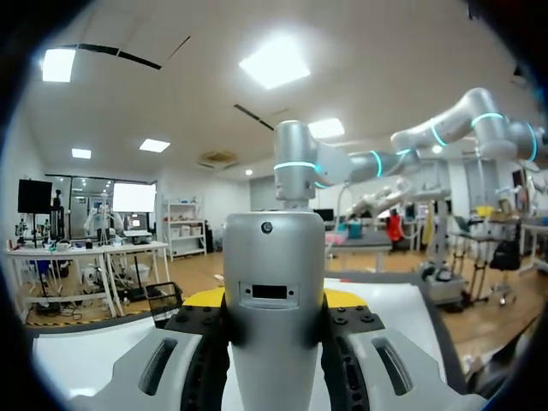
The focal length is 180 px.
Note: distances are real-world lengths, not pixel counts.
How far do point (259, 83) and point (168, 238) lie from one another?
4.118 metres

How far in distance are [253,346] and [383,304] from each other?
456mm

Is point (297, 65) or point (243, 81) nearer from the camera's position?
point (297, 65)

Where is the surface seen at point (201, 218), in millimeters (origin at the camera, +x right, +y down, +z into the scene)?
(-2296, 209, 5112)

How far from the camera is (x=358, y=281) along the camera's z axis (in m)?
0.573

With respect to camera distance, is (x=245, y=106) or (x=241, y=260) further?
(x=245, y=106)

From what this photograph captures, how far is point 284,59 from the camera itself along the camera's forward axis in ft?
4.421

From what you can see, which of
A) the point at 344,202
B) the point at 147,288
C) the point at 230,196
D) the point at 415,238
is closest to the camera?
the point at 147,288

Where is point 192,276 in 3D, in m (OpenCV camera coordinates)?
(-1.524, 1.158, 2.818)

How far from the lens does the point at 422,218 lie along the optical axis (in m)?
3.798

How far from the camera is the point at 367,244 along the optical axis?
139.1 cm

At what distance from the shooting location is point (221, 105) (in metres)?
2.222

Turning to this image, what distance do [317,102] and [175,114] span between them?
2160 mm

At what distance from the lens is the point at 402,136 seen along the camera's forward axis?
49.9 cm

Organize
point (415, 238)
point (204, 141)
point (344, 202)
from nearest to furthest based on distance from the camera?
point (204, 141) → point (415, 238) → point (344, 202)

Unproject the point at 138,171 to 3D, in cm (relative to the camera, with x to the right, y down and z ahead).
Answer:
(-431.6, -124.0, 427.8)

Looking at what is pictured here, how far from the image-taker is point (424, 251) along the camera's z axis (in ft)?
10.917

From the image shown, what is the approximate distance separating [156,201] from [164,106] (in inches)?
126.02

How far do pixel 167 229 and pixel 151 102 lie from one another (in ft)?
10.967

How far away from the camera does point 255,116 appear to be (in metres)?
2.606

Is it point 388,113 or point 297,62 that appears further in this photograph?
point 388,113

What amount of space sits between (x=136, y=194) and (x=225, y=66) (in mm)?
1877

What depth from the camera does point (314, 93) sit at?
2057 mm
